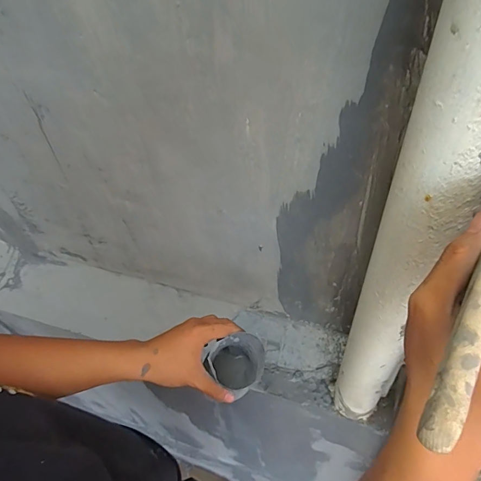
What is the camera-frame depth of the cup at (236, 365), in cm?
49.8
